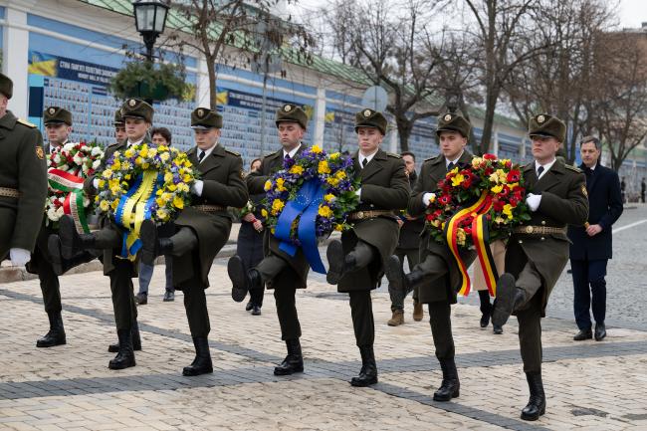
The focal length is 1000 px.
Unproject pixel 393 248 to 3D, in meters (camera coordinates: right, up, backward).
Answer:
(0.54, -0.25, -7.73)

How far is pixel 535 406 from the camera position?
6.71 m

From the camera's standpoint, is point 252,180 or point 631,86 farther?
point 631,86

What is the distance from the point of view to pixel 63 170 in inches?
350

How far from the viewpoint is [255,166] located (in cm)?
1340

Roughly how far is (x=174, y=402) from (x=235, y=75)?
70.8 ft

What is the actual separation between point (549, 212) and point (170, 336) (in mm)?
4244

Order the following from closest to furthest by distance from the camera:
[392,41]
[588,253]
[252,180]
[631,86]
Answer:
1. [252,180]
2. [588,253]
3. [392,41]
4. [631,86]

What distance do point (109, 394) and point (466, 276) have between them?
264cm

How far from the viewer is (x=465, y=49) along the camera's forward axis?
113ft

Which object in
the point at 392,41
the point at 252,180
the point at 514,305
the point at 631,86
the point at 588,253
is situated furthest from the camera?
the point at 631,86

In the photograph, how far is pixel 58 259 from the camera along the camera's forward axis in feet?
25.3

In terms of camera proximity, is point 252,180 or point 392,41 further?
point 392,41

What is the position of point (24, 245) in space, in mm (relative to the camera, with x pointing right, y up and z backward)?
(-1917, -191, -6434)

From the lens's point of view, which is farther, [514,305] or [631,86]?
[631,86]

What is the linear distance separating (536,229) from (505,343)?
3171 mm

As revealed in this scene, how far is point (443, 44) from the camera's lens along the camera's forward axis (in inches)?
1351

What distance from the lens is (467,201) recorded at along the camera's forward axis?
7.21 m

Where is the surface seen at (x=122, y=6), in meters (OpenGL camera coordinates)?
(-4.78, 4.98, -23.92)

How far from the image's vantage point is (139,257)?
26.0 feet

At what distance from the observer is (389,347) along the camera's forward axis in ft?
31.0

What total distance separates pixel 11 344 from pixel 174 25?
17610 mm

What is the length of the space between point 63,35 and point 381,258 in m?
15.6
